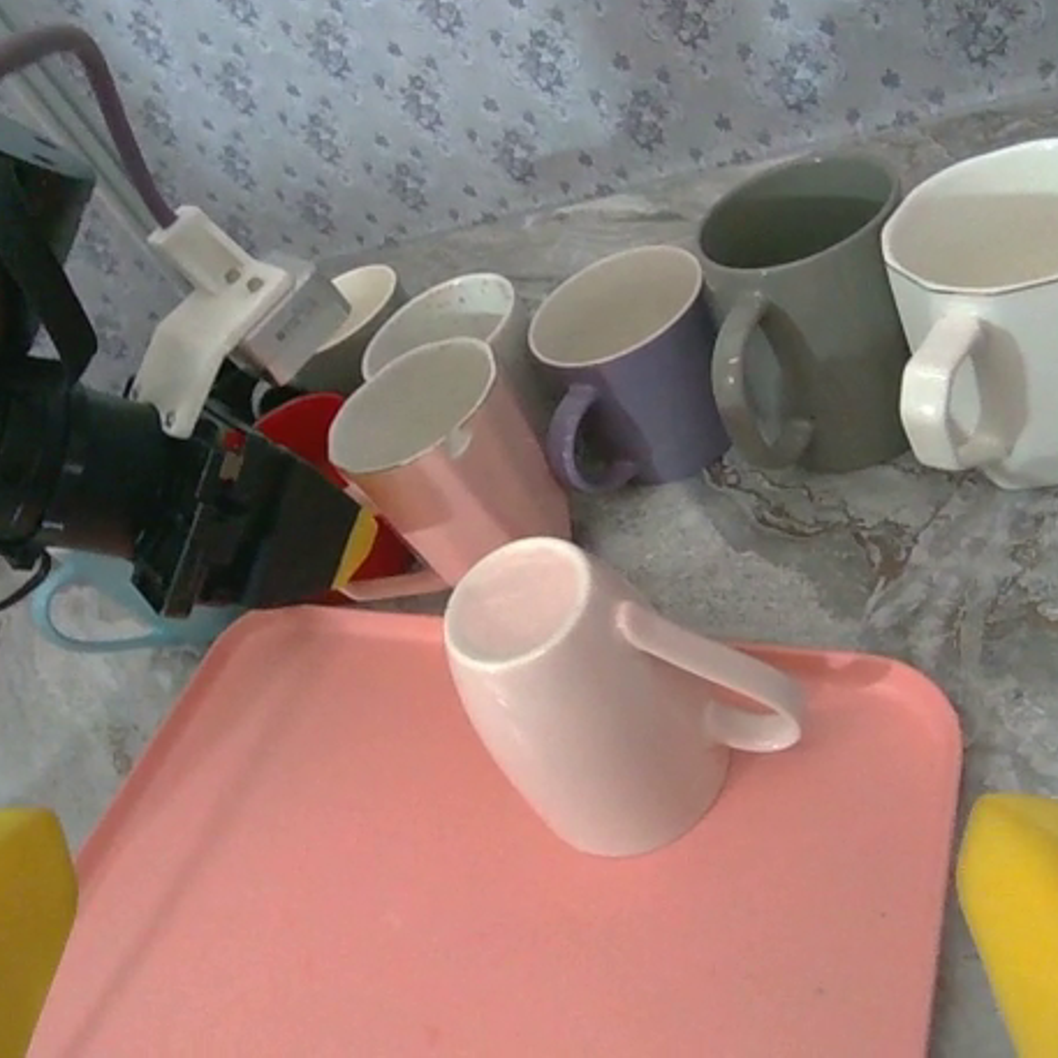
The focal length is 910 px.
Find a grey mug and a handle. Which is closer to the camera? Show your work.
Grey mug: at (811, 341), depth ≈ 35.2 cm
Handle: at (753, 732), depth ≈ 31.1 cm
Depths: 31.1 < 35.2
Answer: handle
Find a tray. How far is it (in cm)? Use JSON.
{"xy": [316, 873], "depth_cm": 38.0}
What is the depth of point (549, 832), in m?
0.344
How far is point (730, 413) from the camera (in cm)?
34.8
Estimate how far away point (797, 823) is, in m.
0.304
